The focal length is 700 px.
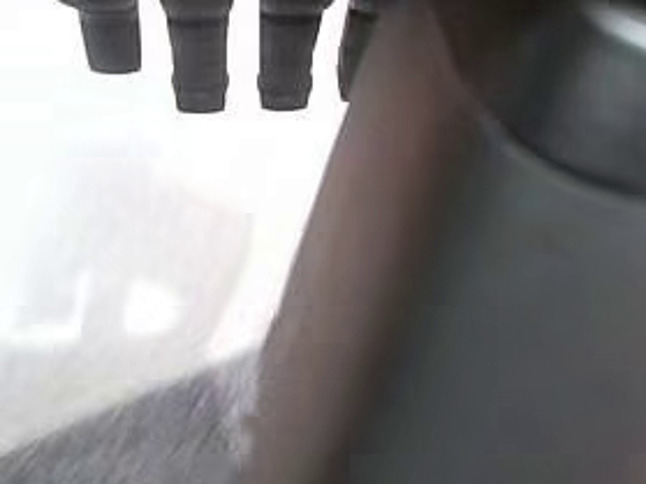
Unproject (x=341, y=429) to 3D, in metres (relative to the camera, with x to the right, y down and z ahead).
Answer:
(0.002, 0.023, 0.094)

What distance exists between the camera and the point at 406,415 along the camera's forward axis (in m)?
0.088

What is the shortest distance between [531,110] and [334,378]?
0.048m

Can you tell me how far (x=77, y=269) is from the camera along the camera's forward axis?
0.527 metres

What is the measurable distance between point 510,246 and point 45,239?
1.668 ft

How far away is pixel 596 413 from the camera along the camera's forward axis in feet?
0.269

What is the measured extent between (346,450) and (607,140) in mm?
55

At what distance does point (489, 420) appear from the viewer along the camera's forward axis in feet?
0.280

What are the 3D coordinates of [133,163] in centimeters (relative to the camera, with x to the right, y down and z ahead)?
(-15.6, -6.5, 56.6)

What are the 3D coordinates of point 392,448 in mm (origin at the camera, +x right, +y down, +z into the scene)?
(8, 25, 92)

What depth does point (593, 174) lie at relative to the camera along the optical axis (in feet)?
0.192

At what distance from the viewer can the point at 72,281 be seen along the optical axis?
523mm

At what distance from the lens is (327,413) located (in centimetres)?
9.5

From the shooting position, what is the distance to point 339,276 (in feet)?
0.290

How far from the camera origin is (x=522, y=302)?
0.073 m
